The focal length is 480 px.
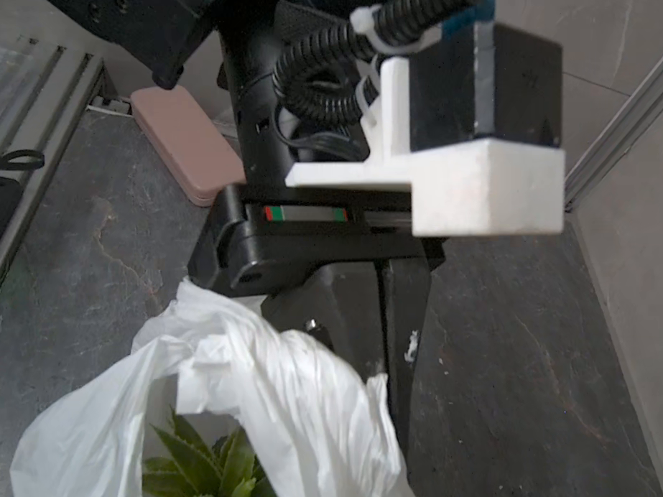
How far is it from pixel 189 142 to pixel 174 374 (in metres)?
0.45

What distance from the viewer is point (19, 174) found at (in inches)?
21.56

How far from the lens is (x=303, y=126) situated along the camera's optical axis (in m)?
0.19

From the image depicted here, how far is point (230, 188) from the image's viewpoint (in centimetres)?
16.3

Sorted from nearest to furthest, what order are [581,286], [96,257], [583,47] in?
[96,257]
[583,47]
[581,286]

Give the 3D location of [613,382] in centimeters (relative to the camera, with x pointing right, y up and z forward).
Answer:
(36.3, -16.1, 56.6)

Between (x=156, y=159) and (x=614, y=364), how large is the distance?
62.3cm

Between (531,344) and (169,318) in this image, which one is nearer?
(169,318)

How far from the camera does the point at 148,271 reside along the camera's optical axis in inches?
20.58

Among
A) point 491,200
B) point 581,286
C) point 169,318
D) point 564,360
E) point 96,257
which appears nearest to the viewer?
point 491,200

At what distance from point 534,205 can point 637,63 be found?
26.52 inches

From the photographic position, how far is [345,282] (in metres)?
0.17

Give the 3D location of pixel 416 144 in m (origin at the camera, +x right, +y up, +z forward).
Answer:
(0.022, 0.025, 0.123)

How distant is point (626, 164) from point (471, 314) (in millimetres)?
350

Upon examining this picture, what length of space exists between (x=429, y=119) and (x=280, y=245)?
64mm

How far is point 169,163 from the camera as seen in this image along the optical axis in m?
0.59

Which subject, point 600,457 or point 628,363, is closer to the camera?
point 600,457

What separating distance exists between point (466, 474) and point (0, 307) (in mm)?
450

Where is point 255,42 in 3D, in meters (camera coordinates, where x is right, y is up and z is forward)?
(-0.029, 0.078, 0.209)

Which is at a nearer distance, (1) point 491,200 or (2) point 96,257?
(1) point 491,200

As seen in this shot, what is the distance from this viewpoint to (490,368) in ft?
1.77

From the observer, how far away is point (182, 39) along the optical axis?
0.20 m

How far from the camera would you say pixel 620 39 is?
60.4cm
